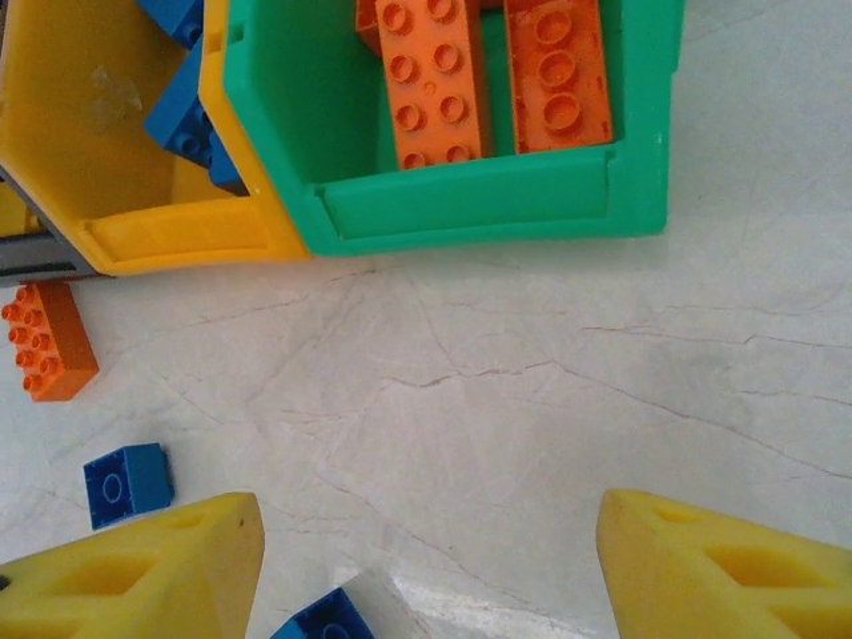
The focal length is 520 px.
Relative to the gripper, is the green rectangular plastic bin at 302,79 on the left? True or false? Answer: true
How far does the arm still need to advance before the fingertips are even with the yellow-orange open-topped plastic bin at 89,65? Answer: about 19.2 cm
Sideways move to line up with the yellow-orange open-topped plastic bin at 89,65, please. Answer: left by 15.1 cm
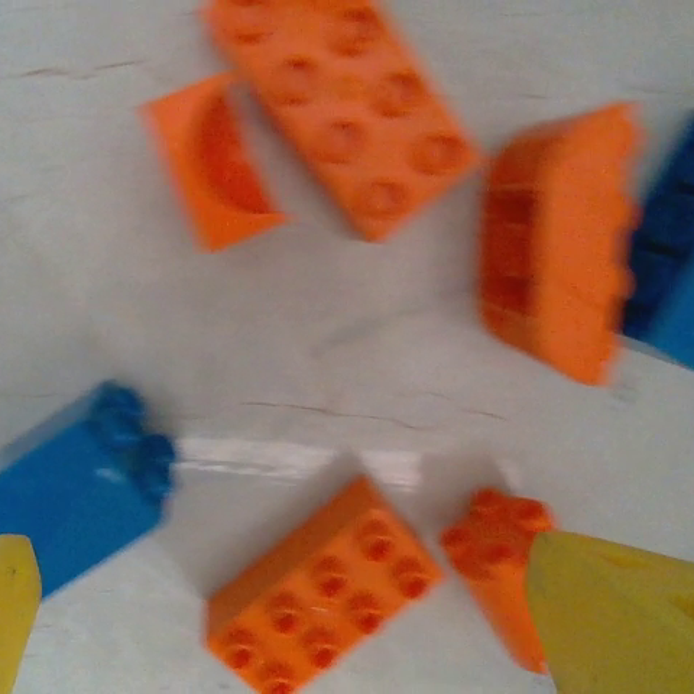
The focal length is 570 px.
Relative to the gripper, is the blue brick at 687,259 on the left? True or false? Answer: false
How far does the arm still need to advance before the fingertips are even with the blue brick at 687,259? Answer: about 6.0 cm
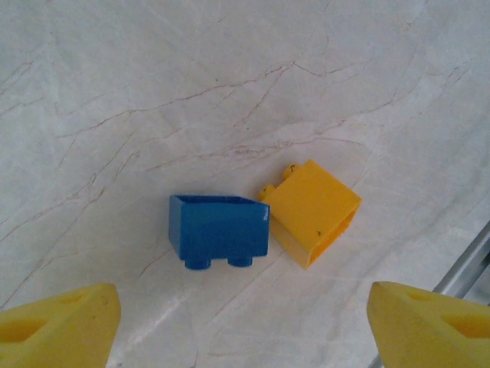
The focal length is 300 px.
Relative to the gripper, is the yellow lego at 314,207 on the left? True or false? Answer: false
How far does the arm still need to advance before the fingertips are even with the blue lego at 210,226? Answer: about 1.6 cm
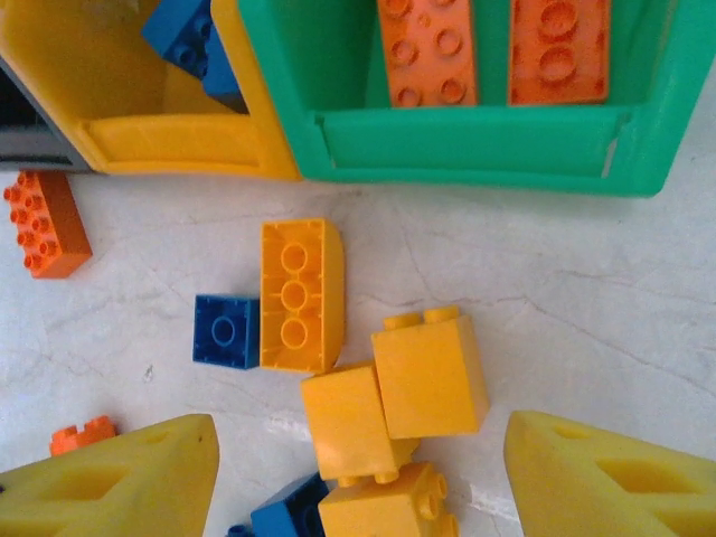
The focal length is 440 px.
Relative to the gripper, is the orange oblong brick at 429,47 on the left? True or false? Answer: false
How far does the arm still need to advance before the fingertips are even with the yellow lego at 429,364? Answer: about 5.4 cm
